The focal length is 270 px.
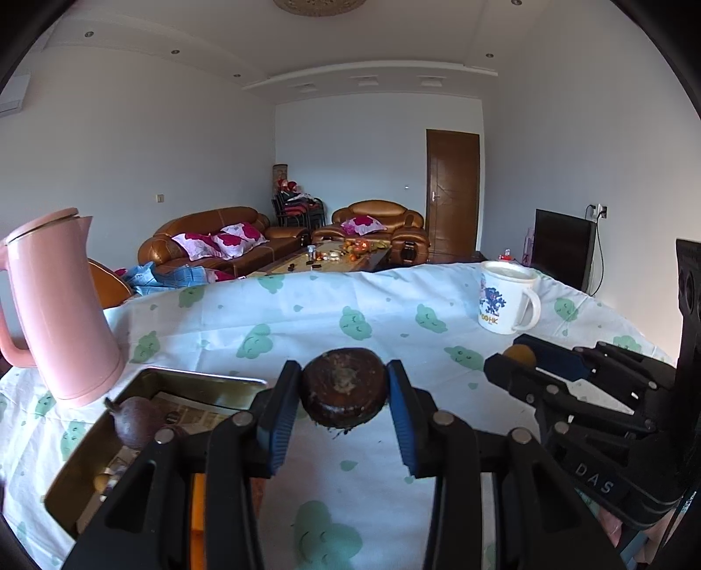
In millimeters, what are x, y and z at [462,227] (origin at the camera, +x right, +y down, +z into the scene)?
(1946, -1187, 3969)

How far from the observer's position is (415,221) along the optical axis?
11.973 feet

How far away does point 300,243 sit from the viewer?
134.19 inches

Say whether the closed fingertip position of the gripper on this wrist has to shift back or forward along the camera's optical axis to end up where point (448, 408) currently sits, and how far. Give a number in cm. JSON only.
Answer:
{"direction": "forward", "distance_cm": 10.4}

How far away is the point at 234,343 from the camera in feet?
1.141

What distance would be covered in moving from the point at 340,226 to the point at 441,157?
2027 mm

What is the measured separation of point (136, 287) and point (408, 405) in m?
1.361

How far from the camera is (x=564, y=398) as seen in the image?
0.278ft

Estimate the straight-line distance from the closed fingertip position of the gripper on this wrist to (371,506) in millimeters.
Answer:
114

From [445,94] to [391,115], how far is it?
102.7cm

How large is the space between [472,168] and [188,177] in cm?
407.9

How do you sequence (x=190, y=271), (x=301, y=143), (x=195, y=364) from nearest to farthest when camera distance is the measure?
(x=195, y=364)
(x=190, y=271)
(x=301, y=143)

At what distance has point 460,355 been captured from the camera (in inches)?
12.60

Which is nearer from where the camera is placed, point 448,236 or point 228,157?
point 228,157

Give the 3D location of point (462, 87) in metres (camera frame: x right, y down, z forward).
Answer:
(1.808, -3.220, 2.788)

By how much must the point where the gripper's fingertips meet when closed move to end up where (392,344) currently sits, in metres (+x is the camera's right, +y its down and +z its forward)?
(0.067, 0.025, 0.224)

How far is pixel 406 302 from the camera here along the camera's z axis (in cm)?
42.6

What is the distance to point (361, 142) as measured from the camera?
151.03 inches

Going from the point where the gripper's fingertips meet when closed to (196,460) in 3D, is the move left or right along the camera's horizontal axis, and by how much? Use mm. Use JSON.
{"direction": "left", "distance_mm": 44}

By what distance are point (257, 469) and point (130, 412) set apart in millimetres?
181

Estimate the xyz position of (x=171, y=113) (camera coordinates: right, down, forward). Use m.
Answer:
(-1.927, -2.101, 1.997)

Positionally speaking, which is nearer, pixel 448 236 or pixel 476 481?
pixel 476 481

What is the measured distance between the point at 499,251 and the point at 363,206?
207.8 centimetres

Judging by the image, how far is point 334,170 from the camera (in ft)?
13.472

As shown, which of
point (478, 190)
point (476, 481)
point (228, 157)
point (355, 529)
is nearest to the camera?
point (476, 481)

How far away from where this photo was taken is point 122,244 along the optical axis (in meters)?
1.847

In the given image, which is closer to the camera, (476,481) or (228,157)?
(476,481)
